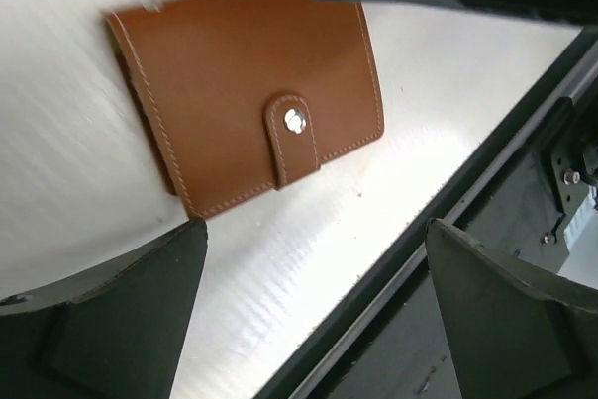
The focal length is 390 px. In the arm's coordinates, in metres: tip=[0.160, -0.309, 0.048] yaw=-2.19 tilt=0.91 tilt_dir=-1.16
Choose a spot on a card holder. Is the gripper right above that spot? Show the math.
Card holder: pixel (253, 77)
Spot straight below the gripper: (264, 210)
Offset right in the picture ≈ -0.012 m
Offset up in the picture ≈ 0.058 m
Picture right, in the arm's axes = (cos(yaw), sin(yaw)) = (cos(-2.19), sin(-2.19)) = (-0.580, -0.814)
Picture up, in the arm's axes = (-sin(yaw), cos(yaw)) = (0.814, -0.580)
Move = offset right · picture right + offset up · picture up = -0.012 · (-0.580, -0.814) + 0.058 · (0.814, -0.580) = (0.054, -0.024) m
Goal = tip + move = (0.160, -0.309) + (0.054, -0.024) = (0.214, -0.333) m
Distance to move = √(0.054² + (-0.024)²) = 0.059 m
Lined up (within 0.02 m)? 0.059 ≥ 0.02, so no
